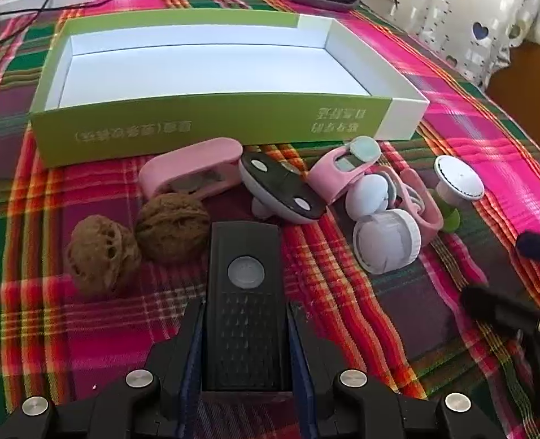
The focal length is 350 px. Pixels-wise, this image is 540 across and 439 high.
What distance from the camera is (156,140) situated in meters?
0.167

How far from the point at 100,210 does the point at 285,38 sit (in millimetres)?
237

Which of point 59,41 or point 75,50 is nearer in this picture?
point 59,41

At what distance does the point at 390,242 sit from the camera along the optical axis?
0.460 ft

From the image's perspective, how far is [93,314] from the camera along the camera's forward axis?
0.382 ft

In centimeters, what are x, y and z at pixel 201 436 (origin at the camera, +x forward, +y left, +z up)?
(9.9, 2.2, -7.3)

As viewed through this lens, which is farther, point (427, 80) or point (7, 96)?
point (427, 80)

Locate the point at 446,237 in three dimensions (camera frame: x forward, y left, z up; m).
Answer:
(0.182, -0.102, -0.010)

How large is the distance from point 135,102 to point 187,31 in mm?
151

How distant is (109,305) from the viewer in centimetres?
12.1

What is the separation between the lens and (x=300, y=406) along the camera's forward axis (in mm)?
81

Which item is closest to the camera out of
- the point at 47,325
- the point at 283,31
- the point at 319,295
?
the point at 47,325

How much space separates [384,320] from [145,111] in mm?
144

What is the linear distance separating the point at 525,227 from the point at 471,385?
0.145 m

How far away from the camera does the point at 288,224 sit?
0.539 ft

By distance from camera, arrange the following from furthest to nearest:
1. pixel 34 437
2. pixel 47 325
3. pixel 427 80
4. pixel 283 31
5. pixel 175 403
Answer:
pixel 427 80 > pixel 283 31 > pixel 47 325 > pixel 175 403 > pixel 34 437

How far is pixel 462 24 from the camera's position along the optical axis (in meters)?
0.731

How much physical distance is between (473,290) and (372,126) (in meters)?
0.120

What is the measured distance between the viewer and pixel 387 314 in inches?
5.62

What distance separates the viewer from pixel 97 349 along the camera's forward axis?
0.356 ft

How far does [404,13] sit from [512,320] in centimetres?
76.4

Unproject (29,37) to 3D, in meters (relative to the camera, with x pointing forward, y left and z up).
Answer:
(0.256, 0.241, 0.189)
